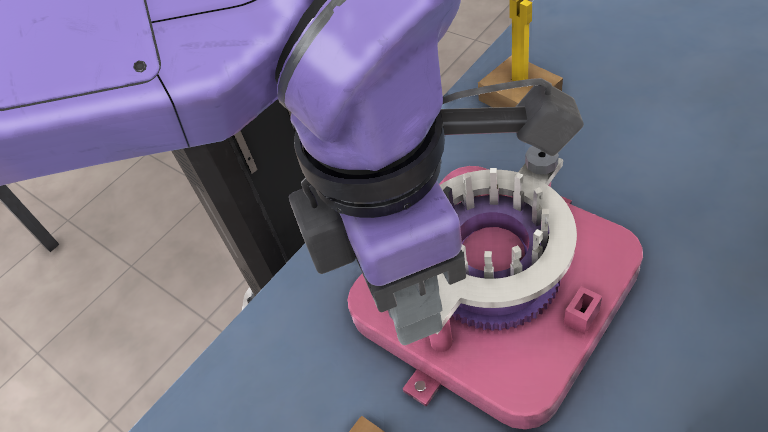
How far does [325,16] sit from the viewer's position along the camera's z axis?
222 mm

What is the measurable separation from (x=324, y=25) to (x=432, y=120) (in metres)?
0.082

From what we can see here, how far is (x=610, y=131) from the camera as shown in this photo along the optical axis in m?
0.694

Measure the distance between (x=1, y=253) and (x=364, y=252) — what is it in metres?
1.861

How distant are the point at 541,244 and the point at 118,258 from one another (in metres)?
1.485

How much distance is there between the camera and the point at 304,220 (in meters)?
0.324

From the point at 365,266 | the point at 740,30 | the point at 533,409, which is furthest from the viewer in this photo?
the point at 740,30

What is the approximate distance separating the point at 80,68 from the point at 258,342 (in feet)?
1.373

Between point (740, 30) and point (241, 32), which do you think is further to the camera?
point (740, 30)

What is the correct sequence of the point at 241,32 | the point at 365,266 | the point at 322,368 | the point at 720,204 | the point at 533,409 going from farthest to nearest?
1. the point at 720,204
2. the point at 322,368
3. the point at 533,409
4. the point at 365,266
5. the point at 241,32

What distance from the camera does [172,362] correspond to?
1.527m

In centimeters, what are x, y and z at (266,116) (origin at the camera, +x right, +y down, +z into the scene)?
(-16.5, -14.0, 92.6)

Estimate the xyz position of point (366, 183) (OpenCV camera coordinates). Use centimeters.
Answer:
(-0.8, -1.4, 28.3)

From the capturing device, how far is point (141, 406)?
4.819 ft

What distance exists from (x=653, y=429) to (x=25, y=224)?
1.664 metres

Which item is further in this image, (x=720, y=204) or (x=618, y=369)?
(x=720, y=204)

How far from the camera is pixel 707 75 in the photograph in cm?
72.4

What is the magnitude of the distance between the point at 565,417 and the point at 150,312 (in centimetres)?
132.6

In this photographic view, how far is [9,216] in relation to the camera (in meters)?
1.917

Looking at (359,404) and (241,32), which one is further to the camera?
(359,404)

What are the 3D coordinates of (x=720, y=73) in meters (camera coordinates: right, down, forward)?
(0.370, -0.157, 0.723)

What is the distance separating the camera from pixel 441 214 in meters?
0.302

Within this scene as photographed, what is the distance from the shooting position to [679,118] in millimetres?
691
